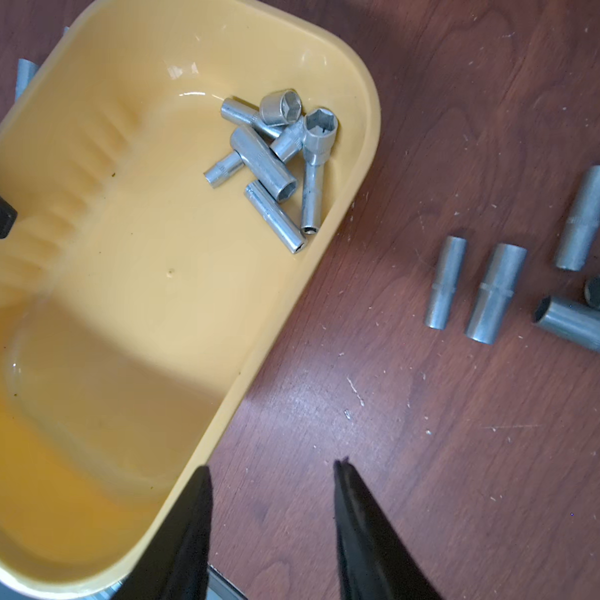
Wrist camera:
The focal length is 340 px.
<question>Is the shallow yellow plastic tub located at column 65, row 351 supposed to come closer to the camera or go farther from the camera to get to the grey metal socket located at column 588, row 207?</question>
<answer>closer</answer>
<question>On the image's horizontal axis, does the long silver socket located at column 585, row 326 fall left or right of the silver steel socket located at column 455, row 244?</question>
<answer>right</answer>
<question>Should the gripper move right or left so that it ends up farther from the shallow yellow plastic tub located at column 65, row 351?</question>
<answer>right</answer>
